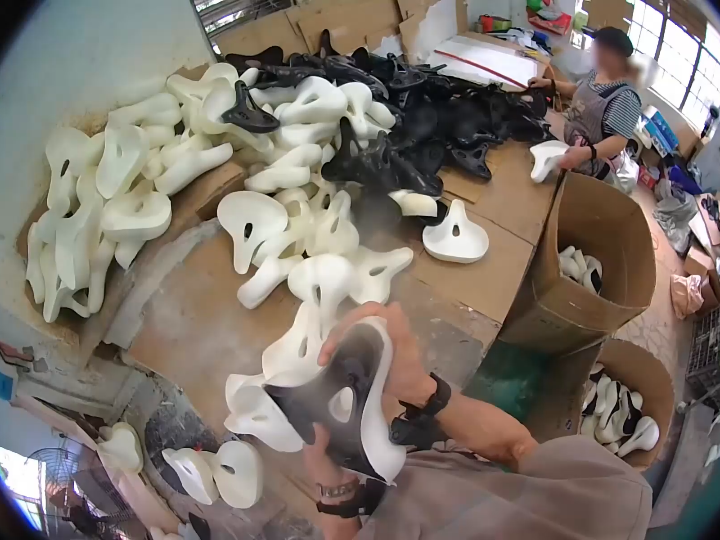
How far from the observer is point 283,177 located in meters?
0.826

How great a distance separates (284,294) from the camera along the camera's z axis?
34.10 inches

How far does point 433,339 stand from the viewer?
79.3 centimetres

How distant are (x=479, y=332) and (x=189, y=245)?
3.076 ft

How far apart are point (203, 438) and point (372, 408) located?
0.804m

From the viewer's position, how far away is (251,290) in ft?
2.401

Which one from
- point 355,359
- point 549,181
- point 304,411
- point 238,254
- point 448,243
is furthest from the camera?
point 549,181

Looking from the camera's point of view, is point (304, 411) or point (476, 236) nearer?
point (304, 411)

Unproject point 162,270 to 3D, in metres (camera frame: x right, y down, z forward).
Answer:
(-0.595, 0.002, 0.677)

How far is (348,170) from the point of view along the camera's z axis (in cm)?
101.7

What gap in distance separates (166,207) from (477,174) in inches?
46.47

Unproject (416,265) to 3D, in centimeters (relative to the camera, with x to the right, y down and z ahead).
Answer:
(18.9, -1.5, 92.4)

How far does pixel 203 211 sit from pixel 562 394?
5.028ft

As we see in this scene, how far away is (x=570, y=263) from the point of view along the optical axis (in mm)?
1167

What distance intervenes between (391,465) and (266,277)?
0.582 m

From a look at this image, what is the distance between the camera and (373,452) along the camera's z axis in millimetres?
269

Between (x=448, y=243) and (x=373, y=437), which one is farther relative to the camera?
(x=448, y=243)

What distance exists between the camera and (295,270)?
0.853 meters

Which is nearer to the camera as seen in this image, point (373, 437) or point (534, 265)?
point (373, 437)

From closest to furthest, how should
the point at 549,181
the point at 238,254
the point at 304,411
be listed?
the point at 304,411
the point at 238,254
the point at 549,181

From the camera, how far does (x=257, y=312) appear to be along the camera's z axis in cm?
84.2

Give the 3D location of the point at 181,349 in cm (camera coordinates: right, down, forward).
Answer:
(-61.6, 27.1, 78.0)

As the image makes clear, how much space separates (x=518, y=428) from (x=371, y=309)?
0.976 ft
